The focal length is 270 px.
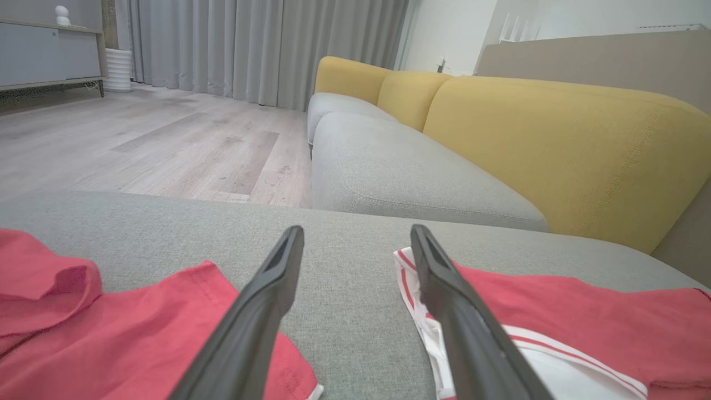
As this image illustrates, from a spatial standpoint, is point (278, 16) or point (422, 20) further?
point (278, 16)

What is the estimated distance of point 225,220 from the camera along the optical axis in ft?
0.984

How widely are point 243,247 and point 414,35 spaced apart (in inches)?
125.62

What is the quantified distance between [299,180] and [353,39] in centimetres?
255.0

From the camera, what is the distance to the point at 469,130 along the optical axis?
114.1 cm

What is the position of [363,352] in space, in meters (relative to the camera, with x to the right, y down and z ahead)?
(0.005, 0.094, 0.180)

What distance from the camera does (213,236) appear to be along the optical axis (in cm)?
26.5

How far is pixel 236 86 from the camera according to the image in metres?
3.150

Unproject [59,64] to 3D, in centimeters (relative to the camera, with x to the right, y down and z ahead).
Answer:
(-194.4, -97.4, 164.9)

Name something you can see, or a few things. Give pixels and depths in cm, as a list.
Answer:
- garment (583, 310): 21.7 cm

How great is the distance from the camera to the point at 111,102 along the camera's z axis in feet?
6.631

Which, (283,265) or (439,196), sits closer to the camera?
(283,265)

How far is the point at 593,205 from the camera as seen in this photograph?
24.74 inches

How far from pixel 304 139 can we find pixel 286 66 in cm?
157.9

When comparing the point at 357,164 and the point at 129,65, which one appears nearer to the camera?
the point at 357,164

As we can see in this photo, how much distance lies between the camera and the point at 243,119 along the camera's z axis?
234.3cm

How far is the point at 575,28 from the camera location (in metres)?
1.313

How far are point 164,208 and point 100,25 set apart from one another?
3.141m
